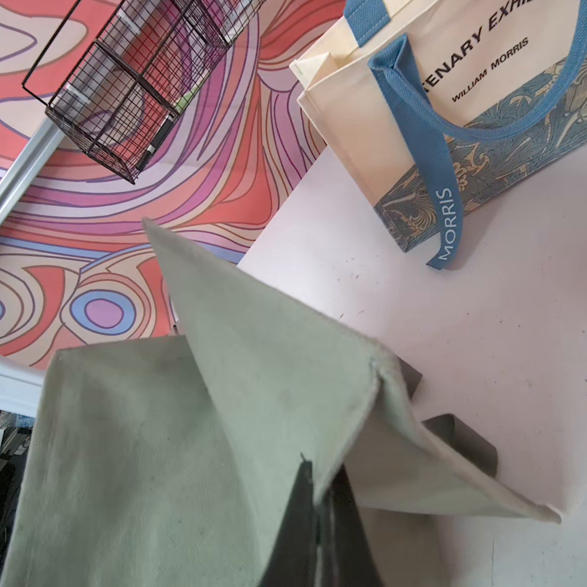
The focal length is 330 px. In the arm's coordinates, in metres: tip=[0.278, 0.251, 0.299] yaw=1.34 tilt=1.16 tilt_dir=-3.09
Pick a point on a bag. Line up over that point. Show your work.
Bag: at (431, 63)
Where the gripper would land: (504, 522)
Offset right in the picture: about 0.063 m, ignoring height (the point only appears left of the landing spot because of the viewpoint)
Offset up in the picture: about 0.337 m
Picture right, in the arm's axes = (cos(yaw), sin(yaw)) = (cos(1.34), sin(1.34)) = (0.229, 0.973)
Picture up, in the arm's axes = (-sin(yaw), cos(yaw)) = (-0.973, 0.229)
Move = offset right * picture right + offset up * picture up = 0.063 * (0.229, 0.973) + 0.337 * (-0.973, 0.229) = (-0.313, 0.138) m
Goal = tip + move = (0.278, 0.251) + (-0.313, 0.138) = (-0.035, 0.389) m
Distance to move = sqrt((-0.313)^2 + 0.138^2) = 0.342 m
Already lined up (within 0.02 m)? 0.342 >= 0.02, so no
